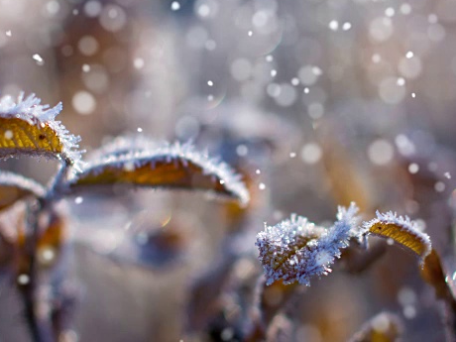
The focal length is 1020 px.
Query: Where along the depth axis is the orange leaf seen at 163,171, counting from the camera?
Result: The depth is 8.5 in.
